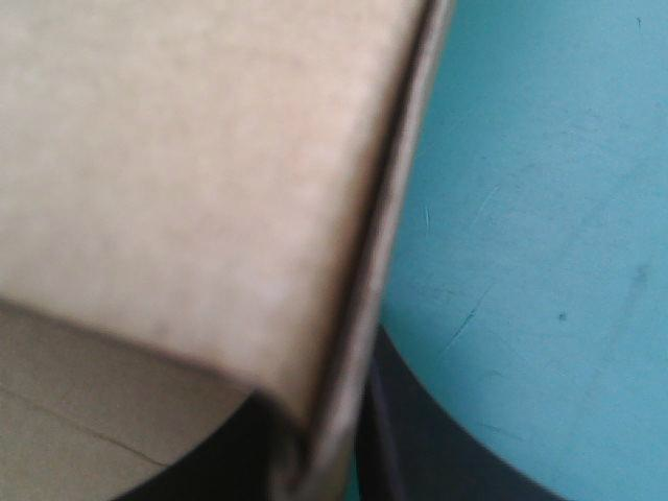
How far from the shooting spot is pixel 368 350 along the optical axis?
0.342 ft

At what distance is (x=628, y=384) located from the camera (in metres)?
0.203

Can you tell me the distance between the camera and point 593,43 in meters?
0.271

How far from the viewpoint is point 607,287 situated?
22.0cm

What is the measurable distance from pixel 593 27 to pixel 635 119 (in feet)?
0.197

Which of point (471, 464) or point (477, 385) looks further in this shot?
point (477, 385)

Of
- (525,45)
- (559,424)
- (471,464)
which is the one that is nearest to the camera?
(471,464)

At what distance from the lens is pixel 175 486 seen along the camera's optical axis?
0.197 feet

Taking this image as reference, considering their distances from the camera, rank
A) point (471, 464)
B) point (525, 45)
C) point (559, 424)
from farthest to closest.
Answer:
point (525, 45) > point (559, 424) > point (471, 464)

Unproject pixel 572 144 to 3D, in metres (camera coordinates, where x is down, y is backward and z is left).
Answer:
(-0.040, -0.251, -0.116)

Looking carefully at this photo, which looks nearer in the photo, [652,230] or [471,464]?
[471,464]

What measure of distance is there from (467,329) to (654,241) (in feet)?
0.290

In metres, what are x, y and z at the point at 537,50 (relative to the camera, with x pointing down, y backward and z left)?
(-0.094, -0.277, -0.109)

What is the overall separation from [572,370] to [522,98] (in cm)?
13.7

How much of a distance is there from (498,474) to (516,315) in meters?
0.169

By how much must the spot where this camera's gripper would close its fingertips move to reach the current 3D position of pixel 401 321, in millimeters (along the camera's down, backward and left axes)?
(12, -113, -30)

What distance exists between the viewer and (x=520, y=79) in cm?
27.3

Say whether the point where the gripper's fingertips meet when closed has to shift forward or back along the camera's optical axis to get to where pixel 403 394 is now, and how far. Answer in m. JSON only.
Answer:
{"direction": "back", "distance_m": 0.034}

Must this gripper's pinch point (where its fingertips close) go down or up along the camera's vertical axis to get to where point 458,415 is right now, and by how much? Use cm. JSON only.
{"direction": "down", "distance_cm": 4.6}

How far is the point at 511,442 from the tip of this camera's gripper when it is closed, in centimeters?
12.1

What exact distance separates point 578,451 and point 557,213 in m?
0.101

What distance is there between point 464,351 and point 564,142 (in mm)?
114

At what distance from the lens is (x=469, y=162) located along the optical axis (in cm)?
26.1

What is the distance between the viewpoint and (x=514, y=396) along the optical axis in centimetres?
21.2

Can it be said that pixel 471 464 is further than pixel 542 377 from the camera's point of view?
No

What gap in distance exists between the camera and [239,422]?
78 millimetres

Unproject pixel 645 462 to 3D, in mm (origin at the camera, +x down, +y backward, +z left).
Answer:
(87, -191, -115)
